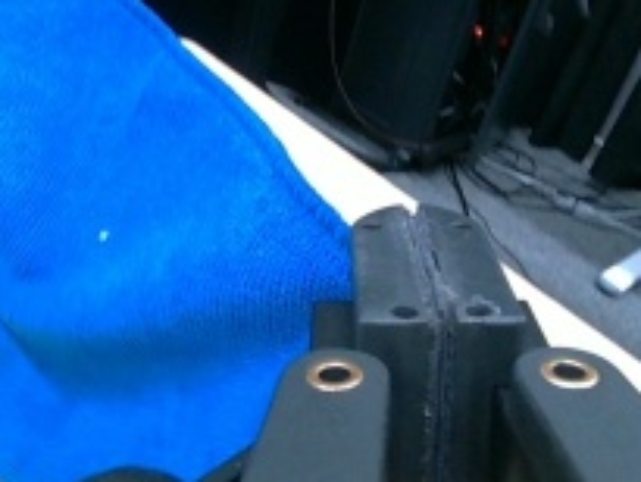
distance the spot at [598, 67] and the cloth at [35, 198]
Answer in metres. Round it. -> 2.27 metres
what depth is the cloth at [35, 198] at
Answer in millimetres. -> 174 millimetres
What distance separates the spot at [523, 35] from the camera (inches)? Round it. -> 71 inches
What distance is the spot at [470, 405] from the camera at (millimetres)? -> 81 millimetres
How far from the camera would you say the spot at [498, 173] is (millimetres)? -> 2109 millimetres
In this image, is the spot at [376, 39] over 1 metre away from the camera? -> yes
